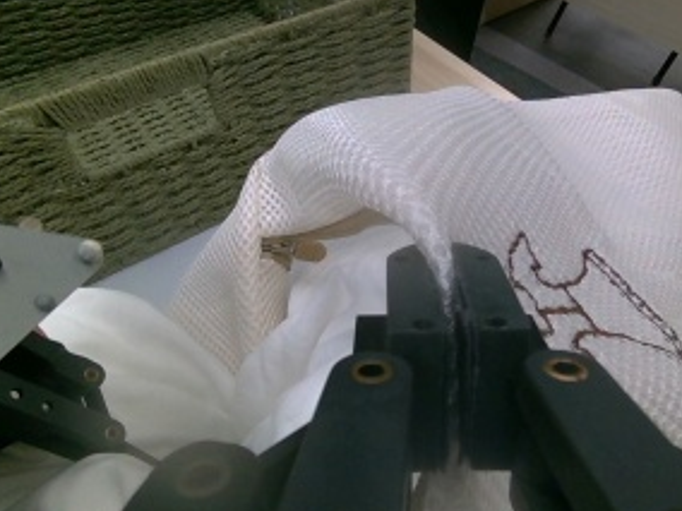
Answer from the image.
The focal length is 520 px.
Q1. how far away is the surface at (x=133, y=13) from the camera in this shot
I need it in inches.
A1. 19.8 inches

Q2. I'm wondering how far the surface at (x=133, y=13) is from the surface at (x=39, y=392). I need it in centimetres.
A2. 43.3 centimetres

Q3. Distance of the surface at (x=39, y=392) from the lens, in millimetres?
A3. 180 millimetres

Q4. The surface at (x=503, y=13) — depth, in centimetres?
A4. 185.5 centimetres

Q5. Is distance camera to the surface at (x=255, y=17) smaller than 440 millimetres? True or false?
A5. false

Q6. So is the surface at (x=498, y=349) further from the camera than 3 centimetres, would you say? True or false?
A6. true

